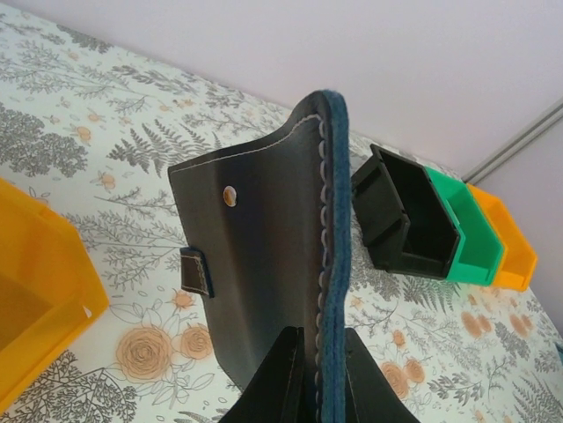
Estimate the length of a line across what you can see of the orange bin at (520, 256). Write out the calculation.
Real span ~ 18.2 cm
Edge pixels: (496, 196), (519, 290)
Span in pixels = sqrt((519 - 496)**2 + (290 - 196)**2) = 97 px
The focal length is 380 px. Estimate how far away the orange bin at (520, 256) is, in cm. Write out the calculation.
Distance = focal length * real span / span in pixels = 380 * 18.2 / 97 = 71.3 cm
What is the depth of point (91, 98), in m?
0.40
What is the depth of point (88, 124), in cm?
37.5
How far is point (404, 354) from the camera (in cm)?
44.0
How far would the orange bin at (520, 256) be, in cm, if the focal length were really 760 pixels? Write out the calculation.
Distance = focal length * real span / span in pixels = 760 * 18.2 / 97 = 142.6 cm
